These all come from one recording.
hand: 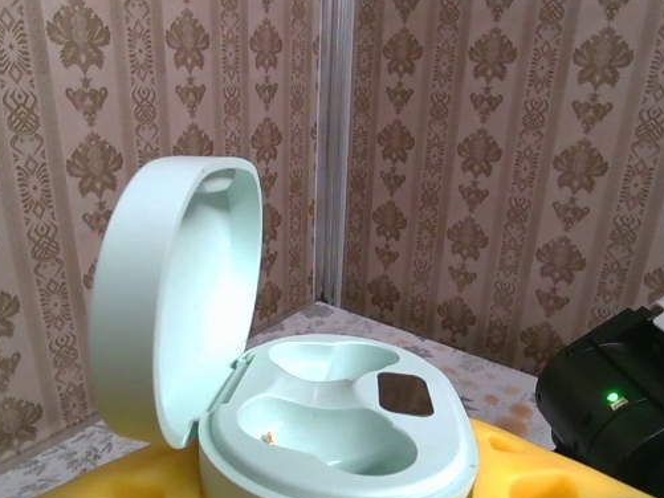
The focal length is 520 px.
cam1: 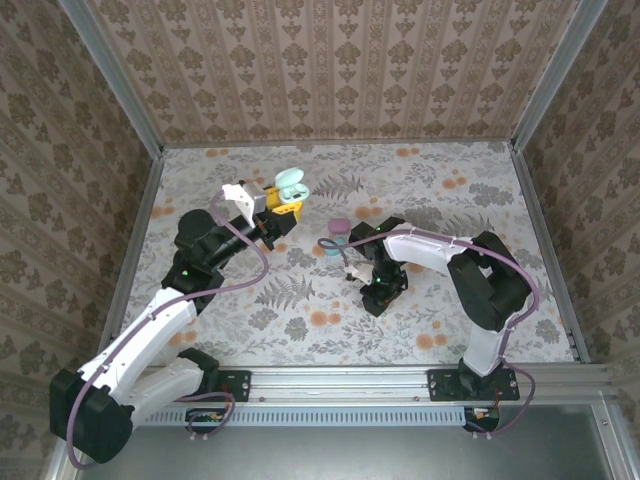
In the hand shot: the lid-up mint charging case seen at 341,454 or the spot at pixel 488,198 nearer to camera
the lid-up mint charging case seen at 341,454
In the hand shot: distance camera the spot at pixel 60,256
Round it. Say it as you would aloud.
twenty-two inches
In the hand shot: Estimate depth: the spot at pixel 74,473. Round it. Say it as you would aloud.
twenty-one inches
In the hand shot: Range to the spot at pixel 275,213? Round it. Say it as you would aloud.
thirty-four inches
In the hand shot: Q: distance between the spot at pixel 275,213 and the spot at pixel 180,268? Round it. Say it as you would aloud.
thirty inches
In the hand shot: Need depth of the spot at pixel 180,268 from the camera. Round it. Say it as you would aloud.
three inches
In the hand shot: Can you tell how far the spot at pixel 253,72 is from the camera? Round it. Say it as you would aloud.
twenty-nine inches
